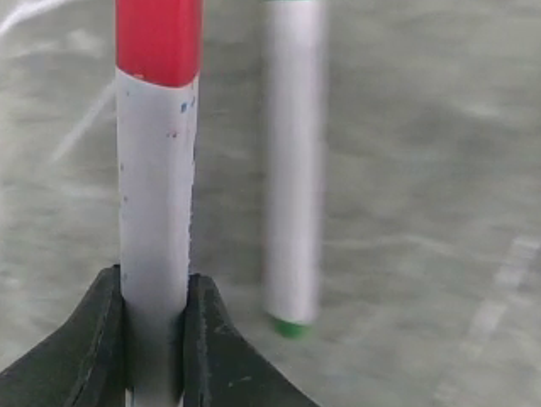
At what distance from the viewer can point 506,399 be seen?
232 millimetres

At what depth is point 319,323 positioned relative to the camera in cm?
20.3

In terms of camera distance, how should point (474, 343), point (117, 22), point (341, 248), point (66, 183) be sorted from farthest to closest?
point (474, 343) → point (341, 248) → point (66, 183) → point (117, 22)

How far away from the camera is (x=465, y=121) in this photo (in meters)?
0.194

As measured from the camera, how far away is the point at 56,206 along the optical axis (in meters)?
0.170

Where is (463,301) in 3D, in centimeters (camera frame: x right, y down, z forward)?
(5.9, 3.0, 21.4)

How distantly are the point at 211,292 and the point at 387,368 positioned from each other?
0.347 ft

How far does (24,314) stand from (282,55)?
98mm

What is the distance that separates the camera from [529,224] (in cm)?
21.1

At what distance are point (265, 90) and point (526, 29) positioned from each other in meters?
0.075

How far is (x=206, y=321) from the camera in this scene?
4.35 inches

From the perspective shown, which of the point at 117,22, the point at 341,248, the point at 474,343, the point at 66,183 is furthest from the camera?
the point at 474,343

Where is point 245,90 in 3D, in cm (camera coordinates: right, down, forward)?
(-0.7, -2.9, 17.4)

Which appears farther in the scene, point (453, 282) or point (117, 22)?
point (453, 282)

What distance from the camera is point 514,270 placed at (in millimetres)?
215

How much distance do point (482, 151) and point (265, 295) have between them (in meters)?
0.075

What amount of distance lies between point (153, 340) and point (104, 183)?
0.063m

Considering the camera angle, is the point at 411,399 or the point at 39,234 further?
the point at 411,399

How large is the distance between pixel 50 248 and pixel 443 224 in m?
0.114

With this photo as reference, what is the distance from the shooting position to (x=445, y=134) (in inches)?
7.64

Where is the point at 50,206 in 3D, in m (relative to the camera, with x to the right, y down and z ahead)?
(-0.058, 0.001, 0.170)

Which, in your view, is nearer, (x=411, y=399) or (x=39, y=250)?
(x=39, y=250)

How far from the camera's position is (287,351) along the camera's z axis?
203mm
